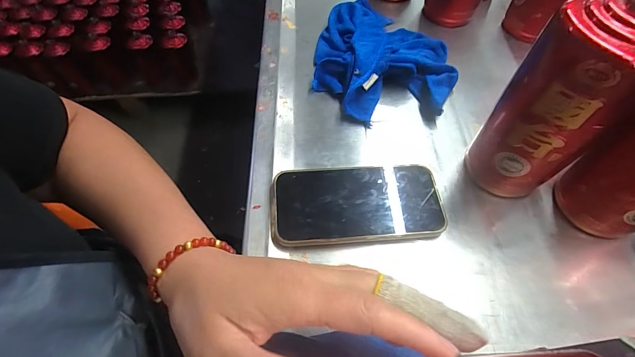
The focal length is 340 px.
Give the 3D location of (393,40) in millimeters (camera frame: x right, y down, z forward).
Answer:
(96, -174, 422)

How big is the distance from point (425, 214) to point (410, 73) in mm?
181

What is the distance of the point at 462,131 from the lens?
0.387m

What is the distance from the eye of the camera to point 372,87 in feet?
1.291

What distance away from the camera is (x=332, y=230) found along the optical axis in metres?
0.301

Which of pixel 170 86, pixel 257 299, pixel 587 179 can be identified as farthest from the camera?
pixel 170 86

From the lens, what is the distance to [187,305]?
0.182m

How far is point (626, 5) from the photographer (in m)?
0.204

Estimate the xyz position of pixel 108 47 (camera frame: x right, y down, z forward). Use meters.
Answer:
(-0.655, -0.411, 1.051)

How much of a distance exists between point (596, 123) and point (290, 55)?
34.0 centimetres

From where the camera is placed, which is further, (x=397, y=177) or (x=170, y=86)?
(x=170, y=86)

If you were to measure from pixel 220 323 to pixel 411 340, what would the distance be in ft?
0.308

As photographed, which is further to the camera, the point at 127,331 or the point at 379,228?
the point at 379,228

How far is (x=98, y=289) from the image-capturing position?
0.208 meters

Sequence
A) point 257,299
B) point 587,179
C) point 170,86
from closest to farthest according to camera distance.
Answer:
point 257,299 → point 587,179 → point 170,86

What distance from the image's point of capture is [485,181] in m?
0.330

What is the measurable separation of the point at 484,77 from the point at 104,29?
1.151m

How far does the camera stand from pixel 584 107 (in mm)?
224

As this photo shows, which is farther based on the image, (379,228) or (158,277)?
(379,228)

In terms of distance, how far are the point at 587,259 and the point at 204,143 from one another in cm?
113.4

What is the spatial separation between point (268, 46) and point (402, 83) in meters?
0.186

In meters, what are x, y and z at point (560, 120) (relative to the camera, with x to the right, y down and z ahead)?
(0.174, -0.042, 0.241)

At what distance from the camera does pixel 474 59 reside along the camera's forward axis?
0.472m
